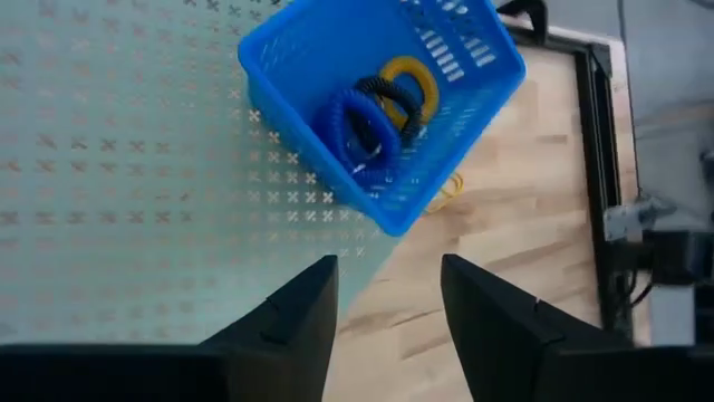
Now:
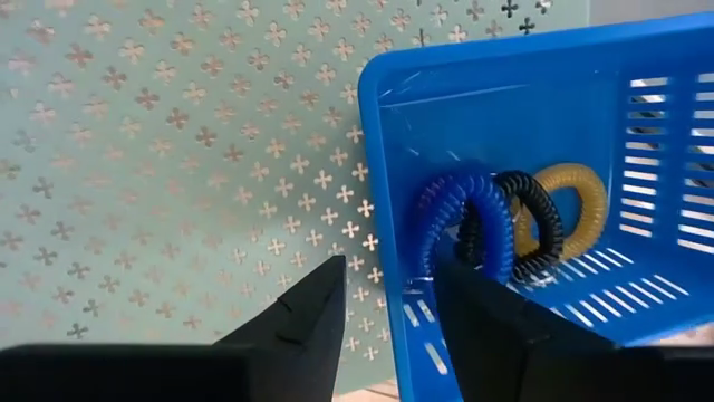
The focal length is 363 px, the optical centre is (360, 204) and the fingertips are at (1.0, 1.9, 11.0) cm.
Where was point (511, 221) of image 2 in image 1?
[380, 108]
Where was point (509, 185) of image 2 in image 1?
[367, 88]
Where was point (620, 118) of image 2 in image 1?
[403, 17]
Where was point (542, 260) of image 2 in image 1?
[415, 125]
